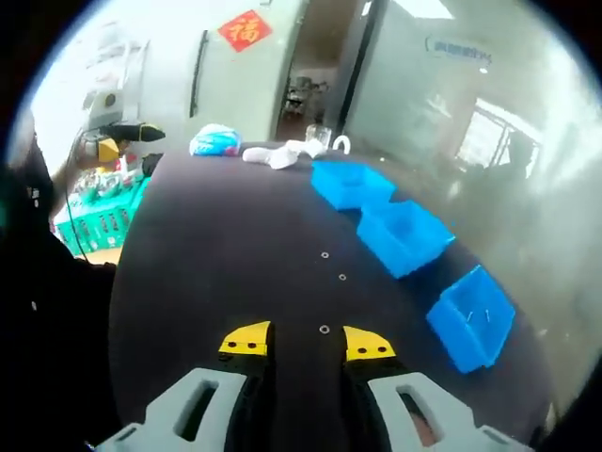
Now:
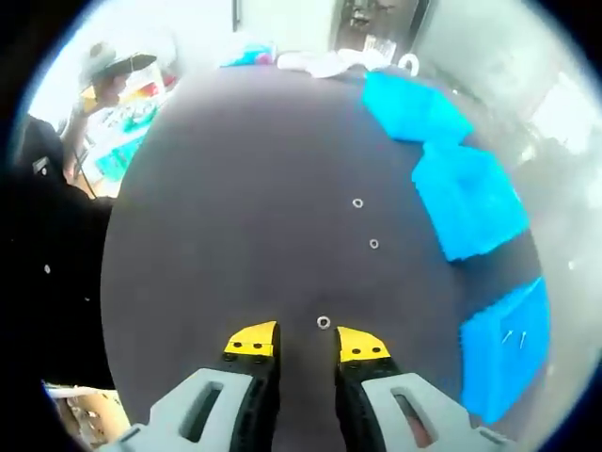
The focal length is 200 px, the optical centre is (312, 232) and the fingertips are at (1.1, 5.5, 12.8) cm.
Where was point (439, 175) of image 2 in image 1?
[376, 225]
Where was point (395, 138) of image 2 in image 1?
[340, 210]
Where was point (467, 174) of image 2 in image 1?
[397, 220]
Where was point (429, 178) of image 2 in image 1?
[369, 229]
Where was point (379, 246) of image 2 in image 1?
[346, 278]
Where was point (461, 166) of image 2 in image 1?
[392, 216]
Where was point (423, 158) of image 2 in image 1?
[362, 218]
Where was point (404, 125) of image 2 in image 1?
[345, 198]
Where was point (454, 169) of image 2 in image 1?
[387, 219]
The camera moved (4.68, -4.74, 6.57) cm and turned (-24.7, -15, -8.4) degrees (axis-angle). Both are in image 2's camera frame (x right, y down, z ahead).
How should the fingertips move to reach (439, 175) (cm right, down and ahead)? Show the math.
In image 1: (376, 225)
Lens distortion: too large to triangulate
Estimated depth ~ 15.7 cm
Right of the camera ~ 12.2 cm
Down from the camera ~ -5.4 cm
From the fingertips = (right, down, depth) - fingertips = (12.2, -5.4, 15.7) - (1.1, 5.5, 12.8) = (11.1, -10.9, 2.9) cm
Between the fingers? no
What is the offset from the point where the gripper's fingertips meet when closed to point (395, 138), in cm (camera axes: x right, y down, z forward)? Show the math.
In image 1: (340, 210)
Lens distortion: too large to triangulate
Estimated depth ~ 22.9 cm
Right of the camera ~ 11.1 cm
Down from the camera ~ -12.5 cm
From the fingertips = (right, down, depth) - fingertips = (11.1, -12.5, 22.9) - (1.1, 5.5, 12.8) = (10.0, -18.0, 10.1) cm
Between the fingers? no
